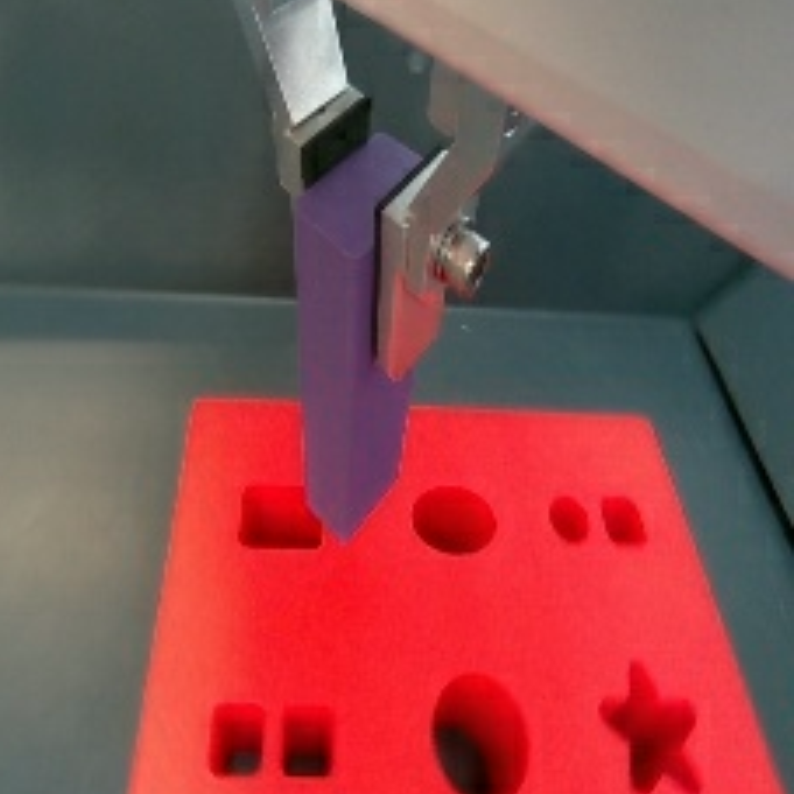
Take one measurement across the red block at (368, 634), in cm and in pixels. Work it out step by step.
True span ≈ 22.7 cm
Edges: (155, 634), (725, 634)
Span in pixels = 725 - 155 = 570 px
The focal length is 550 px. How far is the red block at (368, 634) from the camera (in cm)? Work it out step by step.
Depth = focal length · true span / span in pixels = 550 · 22.7 / 570 = 21.9 cm
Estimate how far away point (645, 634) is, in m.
0.217
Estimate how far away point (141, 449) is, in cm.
30.6
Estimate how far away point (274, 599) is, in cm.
21.6
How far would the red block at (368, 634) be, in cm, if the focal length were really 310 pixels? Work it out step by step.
Depth = focal length · true span / span in pixels = 310 · 22.7 / 570 = 12.3 cm
